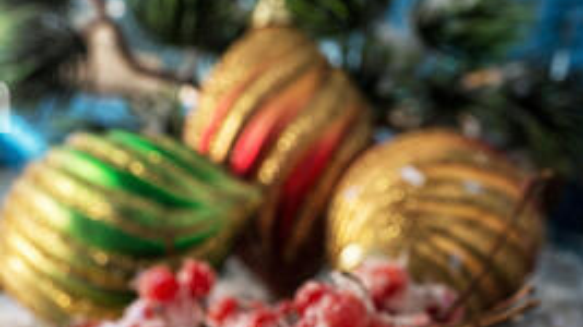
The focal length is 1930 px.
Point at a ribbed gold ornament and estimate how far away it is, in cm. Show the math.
Location: (282, 140)
Opposite edges: (265, 16), (298, 282)
Apparent size = sqrt((298 - 265)^2 + (282 - 16)^2) = 268 px
Real size: about 8.7 cm
Depth = focal length * real size / apparent size = 1930 * 8.7 / 268 = 62.7 cm
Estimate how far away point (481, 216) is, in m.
0.592
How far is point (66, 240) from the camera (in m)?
0.590
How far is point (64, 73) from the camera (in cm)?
69.6
